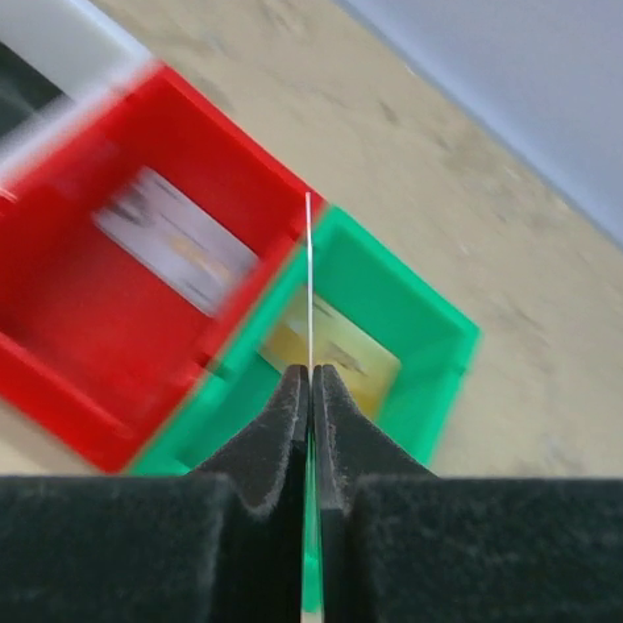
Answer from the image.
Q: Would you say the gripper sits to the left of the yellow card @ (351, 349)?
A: Yep
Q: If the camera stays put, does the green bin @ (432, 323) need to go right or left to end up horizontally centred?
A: Left
